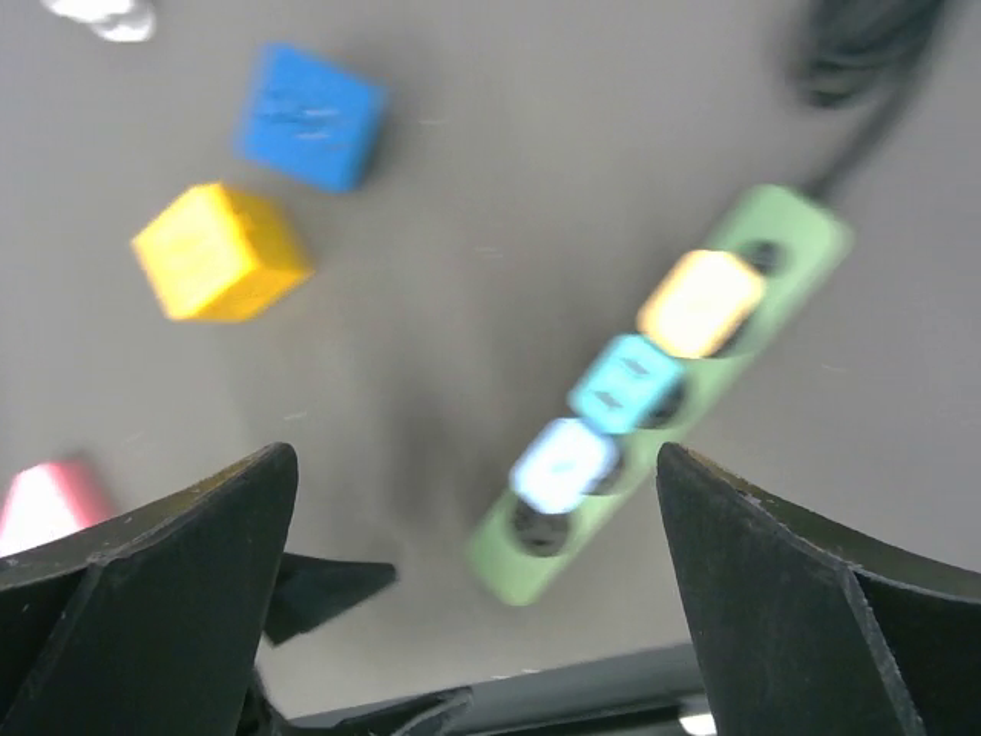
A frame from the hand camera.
<question>Gripper needs to go left or right to reach the green power strip?</question>
<answer>right</answer>
<question>distance camera the green power strip
Measure in inches.</question>
<answer>10.6 inches</answer>
